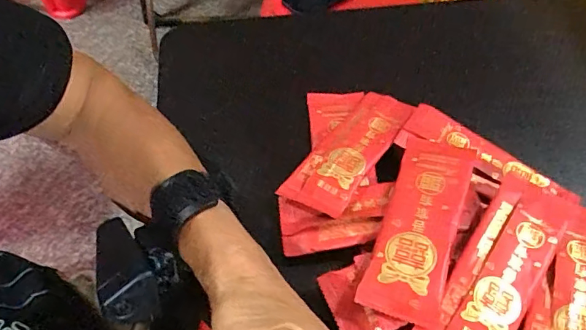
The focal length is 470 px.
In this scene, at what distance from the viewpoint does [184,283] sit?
290mm

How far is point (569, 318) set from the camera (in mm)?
266

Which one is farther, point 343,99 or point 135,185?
point 343,99

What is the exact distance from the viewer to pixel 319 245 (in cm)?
31.0

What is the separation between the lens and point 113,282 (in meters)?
0.26

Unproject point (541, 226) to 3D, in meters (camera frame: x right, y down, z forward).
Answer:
(0.159, 0.039, 0.298)

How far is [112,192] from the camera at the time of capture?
0.32 metres

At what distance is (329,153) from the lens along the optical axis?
346 mm

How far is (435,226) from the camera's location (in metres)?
0.30

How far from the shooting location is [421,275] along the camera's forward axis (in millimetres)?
279

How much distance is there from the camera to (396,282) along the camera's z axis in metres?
0.28

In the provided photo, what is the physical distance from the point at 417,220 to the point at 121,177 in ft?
0.64

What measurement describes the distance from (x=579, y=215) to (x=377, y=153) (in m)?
0.14

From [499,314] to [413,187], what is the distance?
0.10 metres

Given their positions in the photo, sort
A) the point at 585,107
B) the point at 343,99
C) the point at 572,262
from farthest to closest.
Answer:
the point at 585,107 > the point at 343,99 > the point at 572,262

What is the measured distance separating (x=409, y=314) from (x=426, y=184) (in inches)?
3.62

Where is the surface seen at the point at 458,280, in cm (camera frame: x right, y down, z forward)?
(9.9, 6.9, 27.9)

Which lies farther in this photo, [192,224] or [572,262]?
[572,262]

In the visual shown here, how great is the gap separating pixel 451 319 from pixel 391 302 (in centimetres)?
3.5

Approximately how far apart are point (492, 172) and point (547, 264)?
79mm

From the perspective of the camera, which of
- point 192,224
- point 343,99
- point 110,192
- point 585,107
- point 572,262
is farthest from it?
point 585,107

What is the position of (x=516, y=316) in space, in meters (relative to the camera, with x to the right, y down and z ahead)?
(0.130, 0.088, 0.270)
